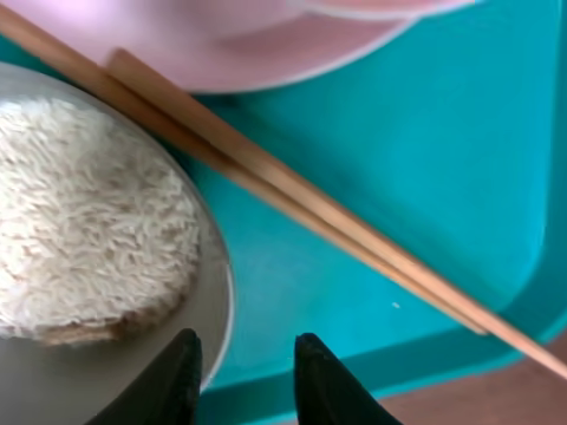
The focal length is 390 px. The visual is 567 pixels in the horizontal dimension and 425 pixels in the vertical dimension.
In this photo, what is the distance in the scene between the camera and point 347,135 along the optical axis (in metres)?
0.139

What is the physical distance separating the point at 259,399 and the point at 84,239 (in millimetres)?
111

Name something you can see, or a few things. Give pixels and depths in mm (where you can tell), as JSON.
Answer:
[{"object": "pink plate", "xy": [223, 47], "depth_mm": 112}, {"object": "chopsticks", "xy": [319, 213]}, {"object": "teal tray", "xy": [437, 141], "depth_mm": 145}]

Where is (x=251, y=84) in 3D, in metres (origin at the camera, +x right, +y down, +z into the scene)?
(-0.010, -0.037, 0.112)

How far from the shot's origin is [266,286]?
0.159 meters

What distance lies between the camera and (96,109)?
10.7 cm

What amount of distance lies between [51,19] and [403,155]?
121 millimetres

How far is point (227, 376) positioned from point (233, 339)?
0.86 inches

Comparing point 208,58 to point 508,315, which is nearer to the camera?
point 208,58

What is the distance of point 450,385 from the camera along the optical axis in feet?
0.656

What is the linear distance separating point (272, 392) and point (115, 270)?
9.8cm

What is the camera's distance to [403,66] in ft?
0.435

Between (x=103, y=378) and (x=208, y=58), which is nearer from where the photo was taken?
(x=208, y=58)

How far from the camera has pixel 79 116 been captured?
0.363ft

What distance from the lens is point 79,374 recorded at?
13.3 centimetres

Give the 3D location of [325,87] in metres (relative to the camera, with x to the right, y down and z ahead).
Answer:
(0.014, -0.042, 0.131)

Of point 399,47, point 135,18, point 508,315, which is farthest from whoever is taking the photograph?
point 508,315

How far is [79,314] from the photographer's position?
0.134 meters
